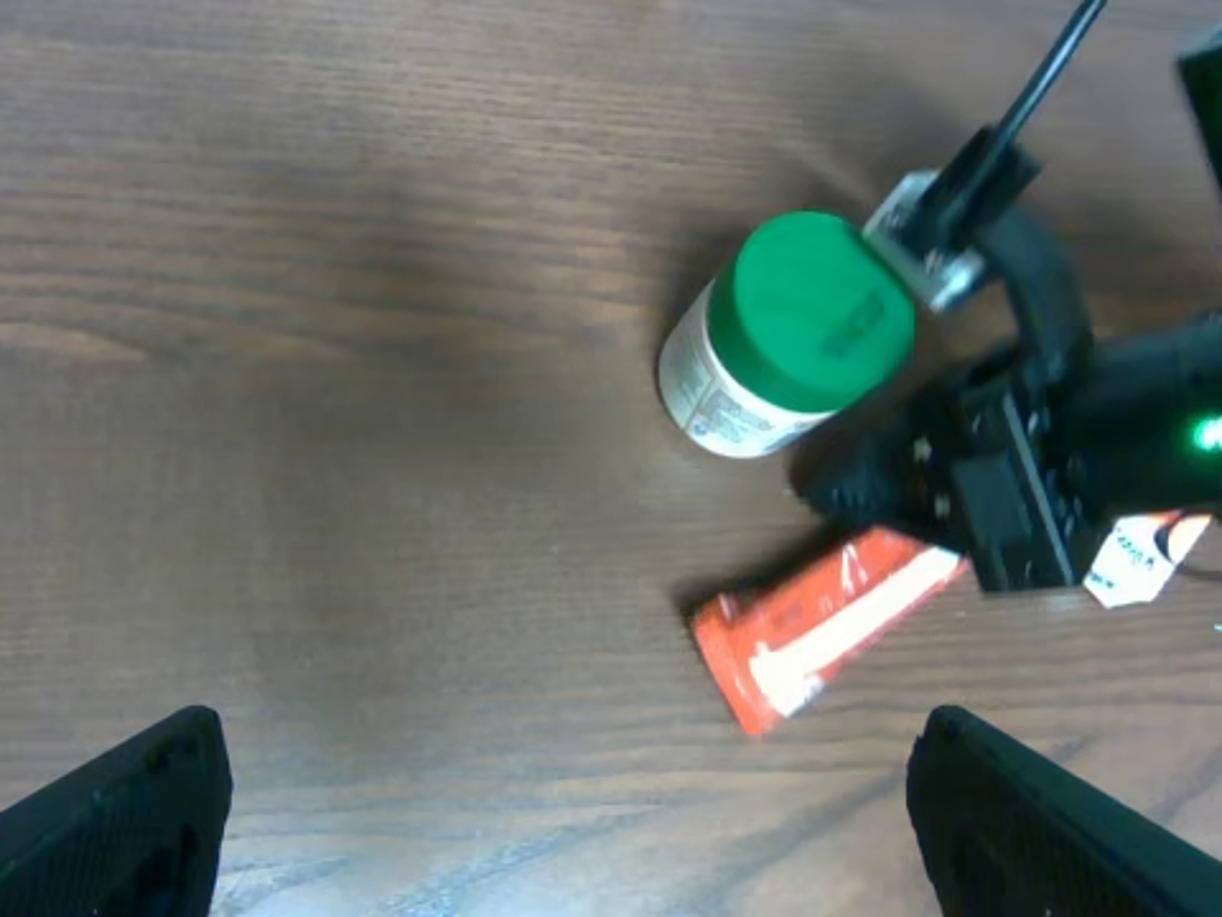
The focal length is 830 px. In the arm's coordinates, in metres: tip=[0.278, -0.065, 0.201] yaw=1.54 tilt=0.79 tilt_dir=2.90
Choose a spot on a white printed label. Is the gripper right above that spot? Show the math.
White printed label: at (737, 424)
Spot straight below the gripper: (431, 735)
Gap right in the picture ≈ 0.103 m
Gap up in the picture ≈ 0.110 m
Picture right, in the arm's axes = (cos(yaw), sin(yaw)) = (cos(1.54), sin(1.54)) = (0.031, 1.000)
Picture up, in the arm's axes = (-sin(yaw), cos(yaw)) = (-1.000, 0.031)
Move = gap right * picture right + gap up * picture up = 0.103 * (0.031, 1.000) + 0.110 * (-1.000, 0.031) = (-0.107, 0.106) m
Goal = tip + move = (0.278, -0.065) + (-0.107, 0.106) = (0.171, 0.041) m
Length of the move = sqrt((-0.107)^2 + 0.106^2) = 0.151 m
Lined up (within 0.02 m)? 0.151 >= 0.02, so no
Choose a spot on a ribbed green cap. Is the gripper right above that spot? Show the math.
Ribbed green cap: at (808, 319)
Spot straight below the gripper: (431, 735)
Gap right in the picture ≈ 0.108 m
Gap up in the picture ≈ 0.130 m
Picture right, in the arm's axes = (cos(yaw), sin(yaw)) = (cos(1.54), sin(1.54)) = (0.031, 1.000)
Picture up, in the arm's axes = (-sin(yaw), cos(yaw)) = (-1.000, 0.031)
Move = gap right * picture right + gap up * picture up = 0.108 * (0.031, 1.000) + 0.130 * (-1.000, 0.031) = (-0.127, 0.112) m
Goal = tip + move = (0.278, -0.065) + (-0.127, 0.112) = (0.151, 0.047) m
Length of the move = sqrt((-0.127)^2 + 0.112^2) = 0.169 m
Lined up (within 0.02 m)? 0.169 >= 0.02, so no
